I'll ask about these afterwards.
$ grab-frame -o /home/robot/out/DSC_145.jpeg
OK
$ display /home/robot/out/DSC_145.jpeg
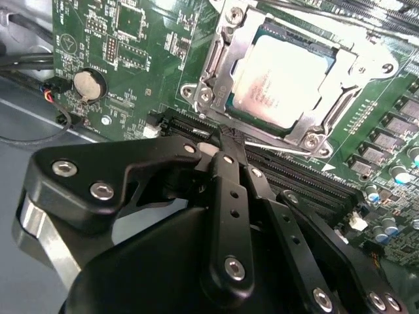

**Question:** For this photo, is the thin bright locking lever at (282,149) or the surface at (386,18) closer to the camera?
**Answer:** The surface at (386,18).

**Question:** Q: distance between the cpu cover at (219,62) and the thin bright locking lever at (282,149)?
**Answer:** About 0.07 meters.

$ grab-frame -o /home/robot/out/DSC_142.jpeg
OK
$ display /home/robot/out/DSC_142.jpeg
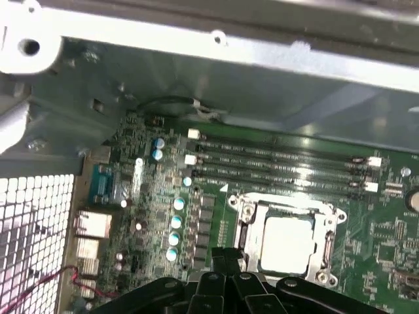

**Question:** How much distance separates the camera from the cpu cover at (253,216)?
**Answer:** About 0.21 meters.

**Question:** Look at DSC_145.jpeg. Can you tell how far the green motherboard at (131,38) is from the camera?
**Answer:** About 0.16 meters.

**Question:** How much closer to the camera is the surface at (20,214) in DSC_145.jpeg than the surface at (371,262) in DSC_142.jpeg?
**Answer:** 0.15 meters.

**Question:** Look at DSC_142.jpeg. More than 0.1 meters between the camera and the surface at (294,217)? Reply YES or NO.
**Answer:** YES.

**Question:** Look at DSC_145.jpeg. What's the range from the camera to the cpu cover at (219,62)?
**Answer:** About 0.14 meters.

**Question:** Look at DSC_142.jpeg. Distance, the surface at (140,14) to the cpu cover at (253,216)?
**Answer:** About 0.18 meters.

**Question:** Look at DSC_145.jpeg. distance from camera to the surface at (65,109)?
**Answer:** About 0.18 meters.

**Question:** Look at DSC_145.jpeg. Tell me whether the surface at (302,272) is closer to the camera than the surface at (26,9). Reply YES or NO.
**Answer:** YES.

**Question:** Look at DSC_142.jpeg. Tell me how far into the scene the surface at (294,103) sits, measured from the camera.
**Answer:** About 0.15 meters.

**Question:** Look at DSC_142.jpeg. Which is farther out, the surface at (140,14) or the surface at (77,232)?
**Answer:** The surface at (77,232).

